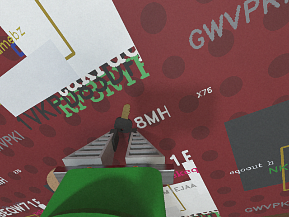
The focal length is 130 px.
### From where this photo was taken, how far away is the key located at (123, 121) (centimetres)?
Approx. 15 centimetres.

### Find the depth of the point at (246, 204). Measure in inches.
Approx. 9 inches.

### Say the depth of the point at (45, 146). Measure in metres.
Approx. 0.18 metres.

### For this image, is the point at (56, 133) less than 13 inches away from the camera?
Yes.

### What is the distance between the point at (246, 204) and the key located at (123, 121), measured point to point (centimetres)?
Approx. 27 centimetres.

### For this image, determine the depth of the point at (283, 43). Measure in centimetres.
Approx. 11 centimetres.

